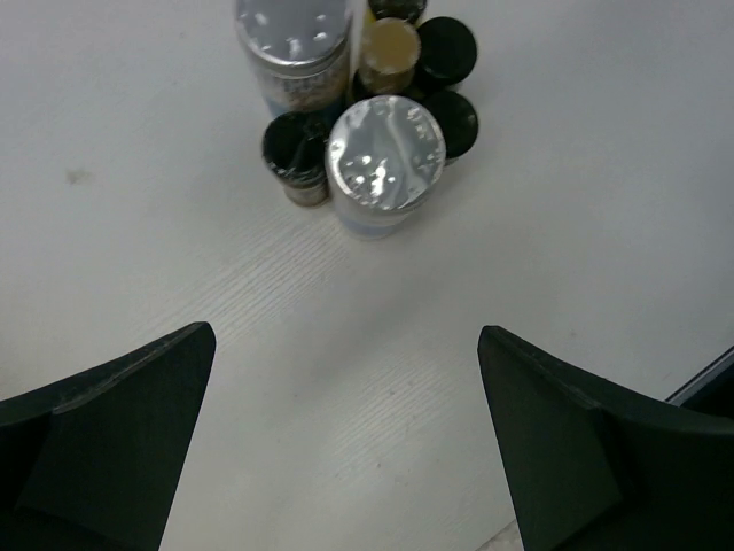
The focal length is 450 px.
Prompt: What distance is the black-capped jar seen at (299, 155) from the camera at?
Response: Approximately 0.257m.

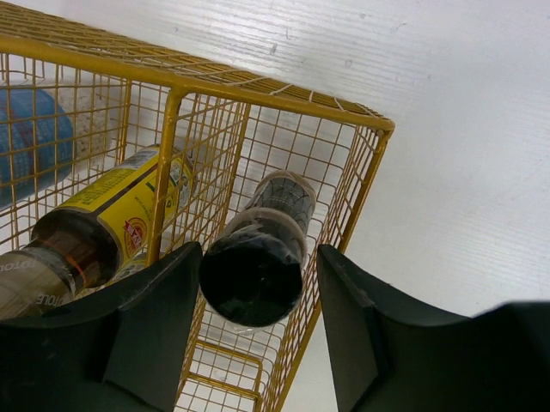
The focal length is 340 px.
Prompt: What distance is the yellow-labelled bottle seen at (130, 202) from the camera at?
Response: Approximately 0.153m.

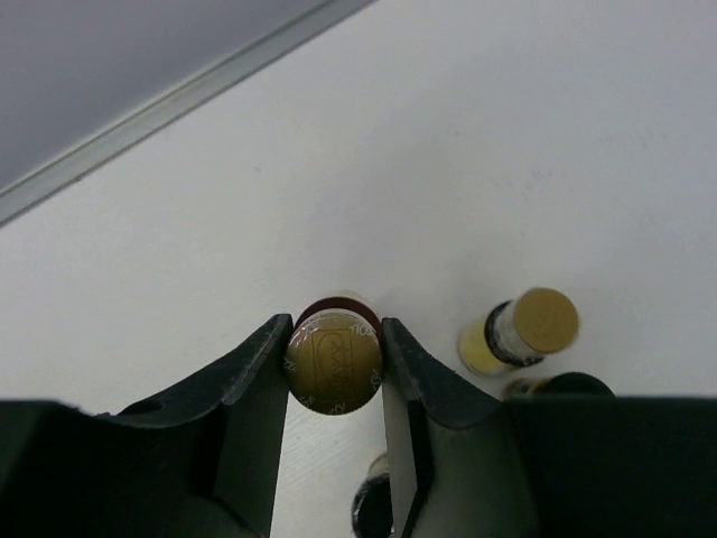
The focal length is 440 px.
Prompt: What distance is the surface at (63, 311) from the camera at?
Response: Approximately 0.379m.

